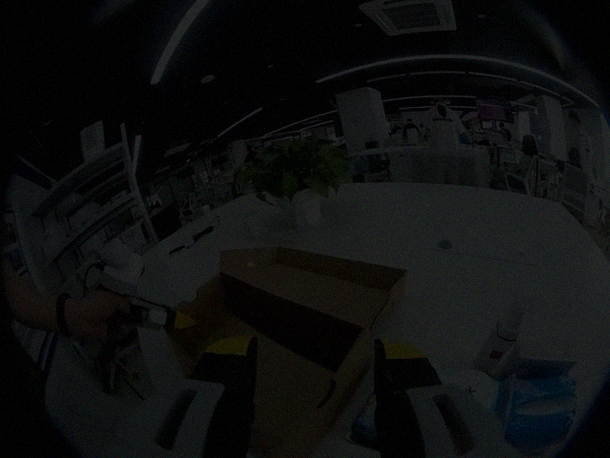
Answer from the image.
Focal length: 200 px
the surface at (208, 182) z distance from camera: 202.8 inches.
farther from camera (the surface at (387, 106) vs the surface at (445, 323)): The surface at (387, 106).
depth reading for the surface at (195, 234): 37.3 inches.
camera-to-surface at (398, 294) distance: 11.3 inches.
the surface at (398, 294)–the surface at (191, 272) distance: 24.5 inches.
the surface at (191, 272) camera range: 23.0 inches.
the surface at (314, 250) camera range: 20.6 inches.
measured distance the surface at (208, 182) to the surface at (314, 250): 232.6 inches.
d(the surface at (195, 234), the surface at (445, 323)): 43.7 inches.
